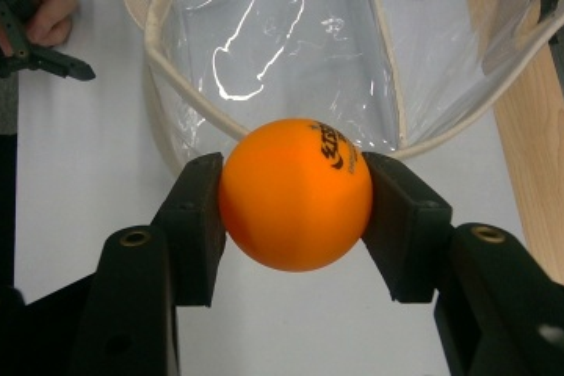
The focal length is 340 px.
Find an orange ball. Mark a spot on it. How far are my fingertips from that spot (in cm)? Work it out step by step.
Where the fingertips would meet: at (294, 207), depth ≈ 11.2 cm
Orange ball: at (293, 182), depth ≈ 8.4 cm
Forward = object depth - fingertip depth = 8.4 - 11.2 = -2.8 cm
Right of the fingertips ≈ -0.2 cm
Down from the fingertips ≈ -0.8 cm
Total distance = √(forward² + right² + down²) = √((-2.8)² + (-0.2)² + (-0.8)²) = 2.9 cm
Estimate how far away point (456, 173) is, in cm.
34.7
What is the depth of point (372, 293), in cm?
32.3
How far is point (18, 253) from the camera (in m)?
0.322
